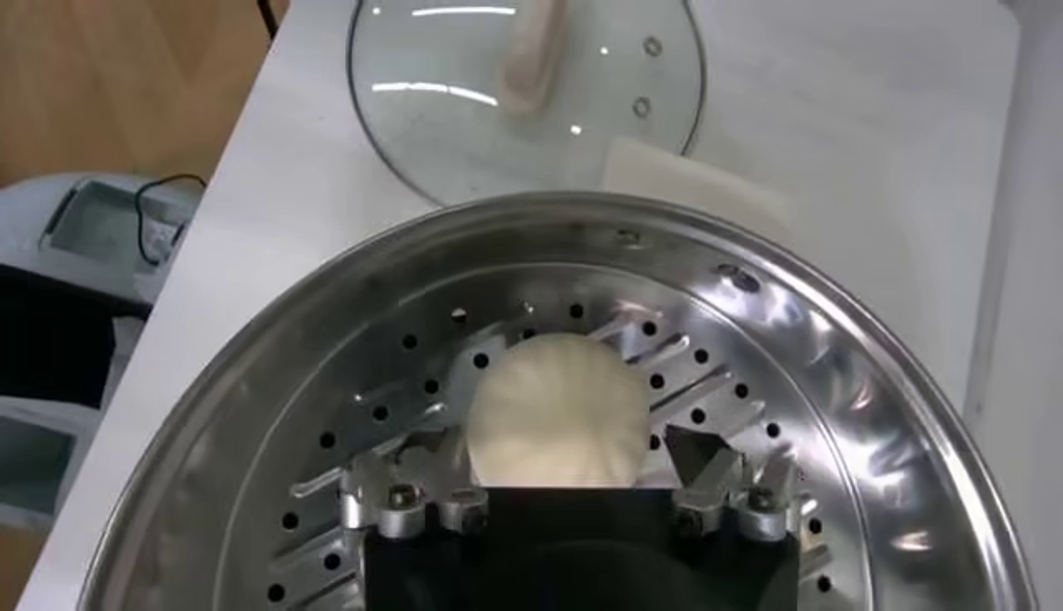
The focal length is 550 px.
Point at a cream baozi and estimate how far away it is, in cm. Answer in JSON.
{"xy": [557, 415], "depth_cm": 20.3}
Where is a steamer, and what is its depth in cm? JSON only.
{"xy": [864, 434], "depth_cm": 21.3}
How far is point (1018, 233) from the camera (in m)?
0.445
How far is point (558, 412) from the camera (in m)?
0.204
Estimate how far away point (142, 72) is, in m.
1.169
